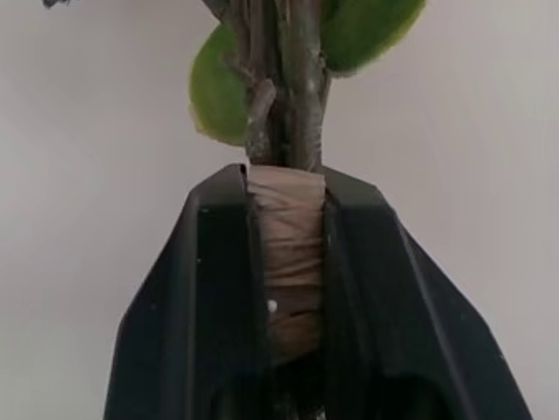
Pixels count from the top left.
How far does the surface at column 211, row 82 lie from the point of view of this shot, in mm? Approximately 107 mm.
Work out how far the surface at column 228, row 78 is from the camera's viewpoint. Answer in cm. Roughly 10 cm from the viewpoint.
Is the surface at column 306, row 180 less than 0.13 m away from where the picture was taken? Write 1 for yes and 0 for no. 1
